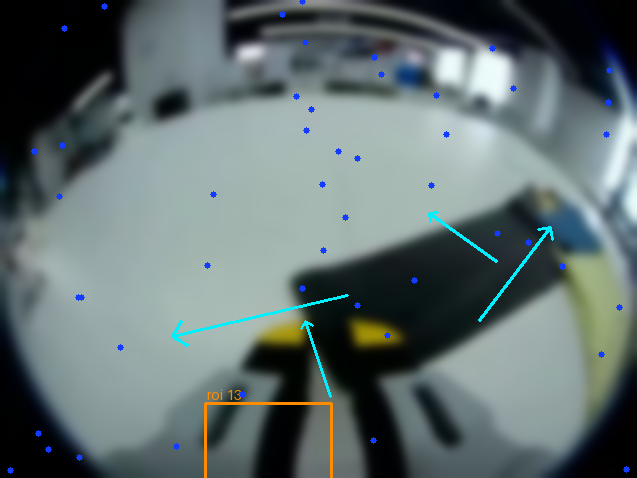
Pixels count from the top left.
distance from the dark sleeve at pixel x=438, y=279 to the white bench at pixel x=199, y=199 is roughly 0.249 metres
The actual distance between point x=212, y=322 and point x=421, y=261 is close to 0.157 metres.
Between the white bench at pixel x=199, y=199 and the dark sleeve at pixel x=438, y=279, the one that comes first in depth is the dark sleeve.
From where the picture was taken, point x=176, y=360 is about 0.091 metres away.
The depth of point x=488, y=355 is 0.096 metres.
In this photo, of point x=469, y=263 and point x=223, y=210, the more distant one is point x=223, y=210.
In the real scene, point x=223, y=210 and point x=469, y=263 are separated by 0.234 metres, point to point.
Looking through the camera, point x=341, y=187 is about 0.224 metres away.
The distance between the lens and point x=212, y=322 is 0.115 metres.
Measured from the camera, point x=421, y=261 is 0.152 metres away.
